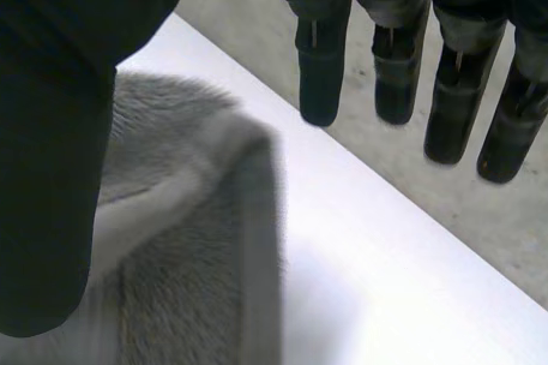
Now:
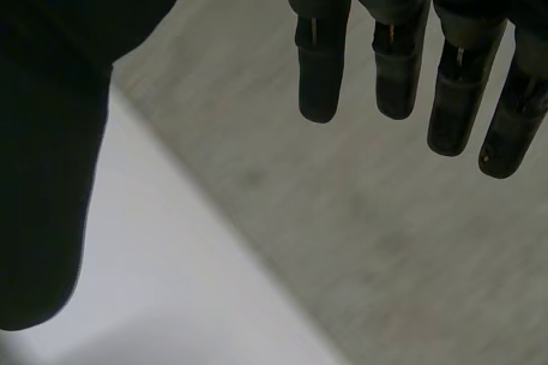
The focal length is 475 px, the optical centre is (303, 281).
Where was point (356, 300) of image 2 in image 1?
[506, 196]
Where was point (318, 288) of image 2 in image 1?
[456, 191]
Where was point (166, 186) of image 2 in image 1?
[263, 110]
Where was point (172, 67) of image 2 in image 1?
out of view
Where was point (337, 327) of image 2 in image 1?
[486, 232]
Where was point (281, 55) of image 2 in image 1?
out of view
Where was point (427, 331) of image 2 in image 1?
out of view
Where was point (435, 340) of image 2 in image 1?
out of view
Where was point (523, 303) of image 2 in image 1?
out of view
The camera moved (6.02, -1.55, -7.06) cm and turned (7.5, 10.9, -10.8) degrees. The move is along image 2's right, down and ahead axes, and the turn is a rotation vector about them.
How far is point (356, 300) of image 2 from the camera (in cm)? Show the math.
Match in image 1: (506, 196)
Lens distortion: small
With the camera's turn undone = (506, 196) rotated by (-7.5, -10.9, 10.8) degrees = (411, 291)
Disparity in x = 411 − 356 = 55 px
Pixels from centre = 411 − 303 = 108 px
Depth = (focal length × move right − pixels from centre × move ahead) / disparity = (475 × 6.02 − 108 × (-7.06)) / 55 = (2859.5 − (-762.48)) / 55 = 3621.98 / 55 = 65.9 cm
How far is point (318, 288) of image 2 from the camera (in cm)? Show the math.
Match in image 1: (456, 191)
Lens distortion: small
With the camera's turn undone = (456, 191) rotated by (-7.5, -10.9, 10.8) degrees = (368, 277)
Disparity in x = 368 − 318 = 50 px
Pixels from centre = 368 − 303 = 65 px
Depth = (focal length × move right − pixels from centre × move ahead) / disparity = (475 × 6.02 − 65 × (-7.06)) / 50 = (2859.5 − (-458.9)) / 50 = 3318.4 / 50 = 66.4 cm
